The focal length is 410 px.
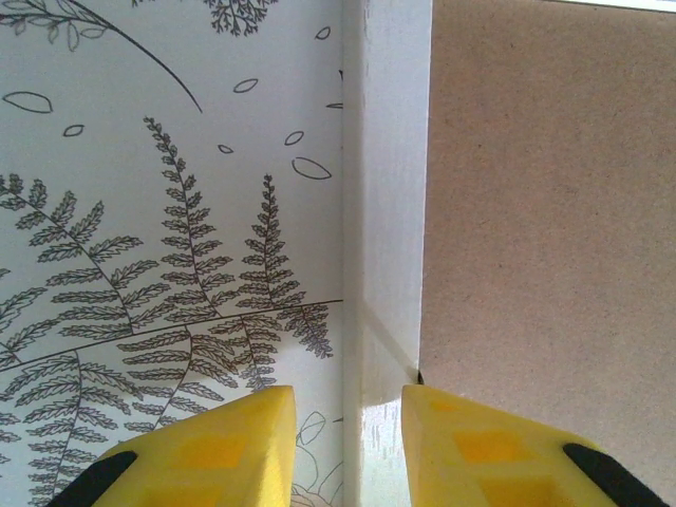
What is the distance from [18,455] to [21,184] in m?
0.064

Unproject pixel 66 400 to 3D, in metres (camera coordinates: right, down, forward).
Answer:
(-0.066, 0.035, 0.097)

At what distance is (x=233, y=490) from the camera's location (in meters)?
0.055

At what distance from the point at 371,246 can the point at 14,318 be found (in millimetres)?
83

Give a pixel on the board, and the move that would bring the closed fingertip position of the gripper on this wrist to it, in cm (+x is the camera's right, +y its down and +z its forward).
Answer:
(549, 211), offset (5.7, -4.6, 2.2)

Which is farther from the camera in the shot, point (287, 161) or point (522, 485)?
point (287, 161)

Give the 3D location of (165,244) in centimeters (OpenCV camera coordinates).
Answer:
(-4.1, -0.2, 9.5)

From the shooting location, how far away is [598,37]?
0.350 feet

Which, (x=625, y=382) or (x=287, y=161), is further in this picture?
(x=625, y=382)

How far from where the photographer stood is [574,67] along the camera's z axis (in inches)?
4.24

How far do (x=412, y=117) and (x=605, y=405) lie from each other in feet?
0.376

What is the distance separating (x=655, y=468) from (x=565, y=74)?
14.0 cm

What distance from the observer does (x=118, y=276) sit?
3.71 inches

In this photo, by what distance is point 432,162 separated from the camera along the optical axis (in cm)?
10.6

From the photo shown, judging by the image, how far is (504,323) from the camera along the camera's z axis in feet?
0.390

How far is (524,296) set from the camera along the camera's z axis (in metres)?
0.119

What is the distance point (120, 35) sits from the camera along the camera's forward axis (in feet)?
0.279

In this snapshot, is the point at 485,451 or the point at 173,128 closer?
the point at 485,451
